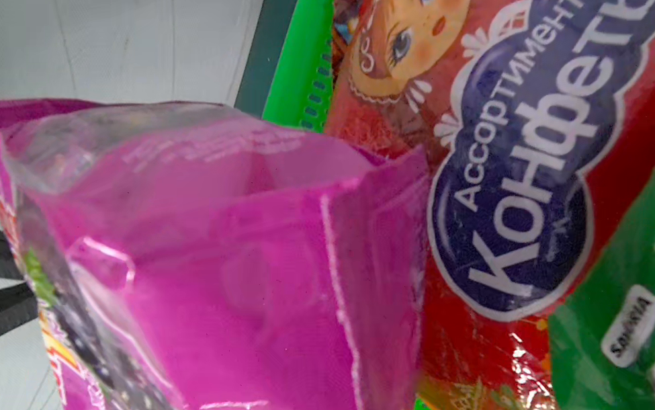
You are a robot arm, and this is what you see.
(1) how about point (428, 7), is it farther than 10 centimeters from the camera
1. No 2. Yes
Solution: 2
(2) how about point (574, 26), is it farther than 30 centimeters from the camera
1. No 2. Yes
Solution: 1
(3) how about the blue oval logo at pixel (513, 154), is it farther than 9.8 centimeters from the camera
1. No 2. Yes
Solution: 2
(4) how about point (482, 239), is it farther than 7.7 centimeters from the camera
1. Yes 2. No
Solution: 1
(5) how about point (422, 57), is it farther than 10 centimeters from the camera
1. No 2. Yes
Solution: 2
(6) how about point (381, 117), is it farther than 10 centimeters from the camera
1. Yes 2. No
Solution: 1
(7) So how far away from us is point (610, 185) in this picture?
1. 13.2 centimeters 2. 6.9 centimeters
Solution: 1
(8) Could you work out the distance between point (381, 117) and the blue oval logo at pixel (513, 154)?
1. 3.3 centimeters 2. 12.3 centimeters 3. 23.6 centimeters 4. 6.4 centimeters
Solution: 4
